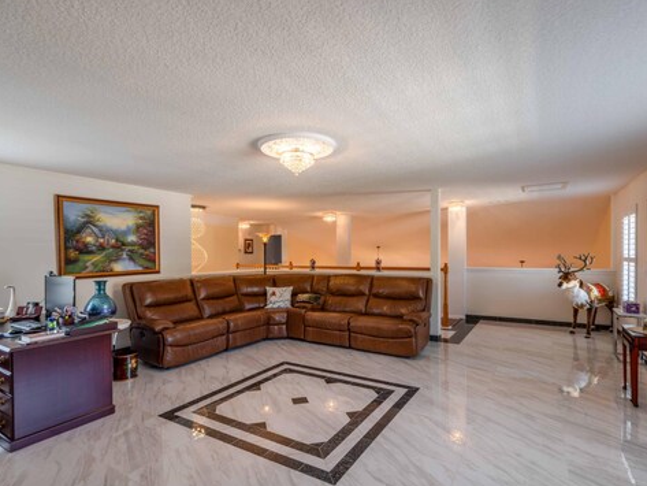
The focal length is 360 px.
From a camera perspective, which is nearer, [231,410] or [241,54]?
[241,54]

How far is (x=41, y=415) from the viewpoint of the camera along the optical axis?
2517 mm

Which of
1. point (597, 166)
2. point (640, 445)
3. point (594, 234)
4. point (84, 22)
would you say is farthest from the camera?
point (594, 234)

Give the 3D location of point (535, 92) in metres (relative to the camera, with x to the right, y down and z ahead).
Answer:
(1.29, -0.91, 2.23)

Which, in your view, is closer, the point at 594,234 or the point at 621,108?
the point at 621,108

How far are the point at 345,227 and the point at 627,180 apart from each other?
17.4ft

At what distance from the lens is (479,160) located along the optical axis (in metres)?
3.85

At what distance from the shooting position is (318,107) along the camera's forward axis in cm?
242

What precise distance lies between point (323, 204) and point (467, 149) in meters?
4.18

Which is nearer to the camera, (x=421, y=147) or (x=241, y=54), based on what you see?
(x=241, y=54)

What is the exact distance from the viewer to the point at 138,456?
2.31m

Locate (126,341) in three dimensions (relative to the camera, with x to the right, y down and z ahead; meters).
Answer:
(-2.77, 1.39, 4.90)

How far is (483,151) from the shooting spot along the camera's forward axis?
349 centimetres

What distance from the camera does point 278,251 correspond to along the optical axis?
6756 millimetres

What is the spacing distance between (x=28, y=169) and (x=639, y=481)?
19.5 ft

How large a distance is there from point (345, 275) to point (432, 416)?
3.14 meters

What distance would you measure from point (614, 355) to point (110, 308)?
5.91 m

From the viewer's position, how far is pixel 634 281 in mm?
4873

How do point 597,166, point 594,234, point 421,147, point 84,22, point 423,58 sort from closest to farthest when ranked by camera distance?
point 84,22 → point 423,58 → point 421,147 → point 597,166 → point 594,234

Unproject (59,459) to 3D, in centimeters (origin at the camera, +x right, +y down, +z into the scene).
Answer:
(-175, 144, 228)

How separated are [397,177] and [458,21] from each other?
3175 mm

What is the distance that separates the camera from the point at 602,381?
365 centimetres

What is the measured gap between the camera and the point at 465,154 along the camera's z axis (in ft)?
11.8
